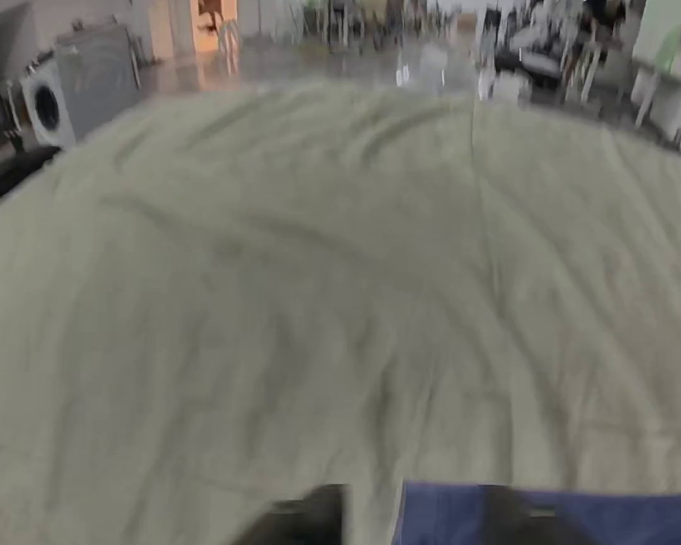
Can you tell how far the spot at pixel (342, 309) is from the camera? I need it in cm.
I'd say 23.5 cm.
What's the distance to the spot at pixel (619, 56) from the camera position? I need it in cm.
Close to 315.0 cm.
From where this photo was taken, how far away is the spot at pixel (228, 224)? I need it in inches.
It's 12.7 in away.
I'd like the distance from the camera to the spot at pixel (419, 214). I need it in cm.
Close to 31.6 cm.
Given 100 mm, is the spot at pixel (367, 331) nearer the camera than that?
No
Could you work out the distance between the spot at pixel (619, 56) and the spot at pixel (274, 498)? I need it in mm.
Roughly 5486 mm.
